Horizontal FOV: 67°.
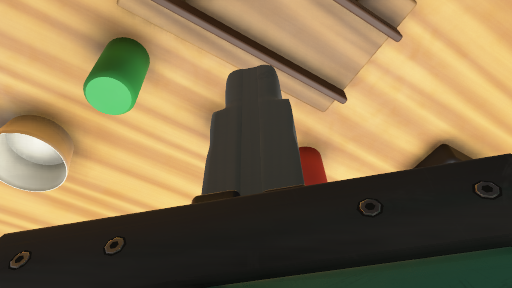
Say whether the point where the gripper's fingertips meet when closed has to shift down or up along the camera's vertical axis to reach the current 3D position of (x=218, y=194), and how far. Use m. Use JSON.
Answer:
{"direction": "down", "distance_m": 0.036}

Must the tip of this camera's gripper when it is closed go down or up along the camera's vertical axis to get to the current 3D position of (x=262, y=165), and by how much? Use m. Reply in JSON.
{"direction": "down", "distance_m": 0.030}

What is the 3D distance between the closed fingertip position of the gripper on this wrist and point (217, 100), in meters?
0.374

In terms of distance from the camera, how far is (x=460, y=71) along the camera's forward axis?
516mm

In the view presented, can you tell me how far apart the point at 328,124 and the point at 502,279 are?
1.693 feet

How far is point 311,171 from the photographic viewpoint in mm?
546

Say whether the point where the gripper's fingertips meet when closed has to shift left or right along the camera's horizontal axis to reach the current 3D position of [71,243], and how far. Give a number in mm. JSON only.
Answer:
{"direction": "left", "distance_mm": 38}

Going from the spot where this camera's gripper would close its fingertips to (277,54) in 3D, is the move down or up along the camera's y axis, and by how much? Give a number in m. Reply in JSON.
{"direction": "up", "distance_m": 0.087}

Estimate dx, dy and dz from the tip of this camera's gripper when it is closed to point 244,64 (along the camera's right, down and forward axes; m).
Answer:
(-0.014, -0.077, 0.326)

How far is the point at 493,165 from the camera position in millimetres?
73

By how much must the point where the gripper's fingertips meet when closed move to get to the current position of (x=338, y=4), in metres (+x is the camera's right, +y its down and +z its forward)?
(0.096, -0.137, 0.282)

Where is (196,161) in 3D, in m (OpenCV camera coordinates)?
(-0.093, 0.027, 0.601)

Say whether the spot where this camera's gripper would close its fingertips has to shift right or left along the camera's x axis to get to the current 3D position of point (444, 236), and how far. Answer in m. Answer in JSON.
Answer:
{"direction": "right", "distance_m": 0.032}

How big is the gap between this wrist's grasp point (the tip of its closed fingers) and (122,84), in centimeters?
28.6

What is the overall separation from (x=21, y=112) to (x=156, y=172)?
20.4 centimetres

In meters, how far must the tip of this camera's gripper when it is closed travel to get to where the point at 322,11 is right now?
0.325

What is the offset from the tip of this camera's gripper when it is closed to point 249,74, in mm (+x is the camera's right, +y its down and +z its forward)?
(-2, -4, -11)

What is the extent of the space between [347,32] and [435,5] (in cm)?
10.7

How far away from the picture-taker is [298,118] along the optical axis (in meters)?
0.556

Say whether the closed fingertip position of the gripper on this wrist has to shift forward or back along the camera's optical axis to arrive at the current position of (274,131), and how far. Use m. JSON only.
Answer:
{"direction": "back", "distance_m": 0.045}
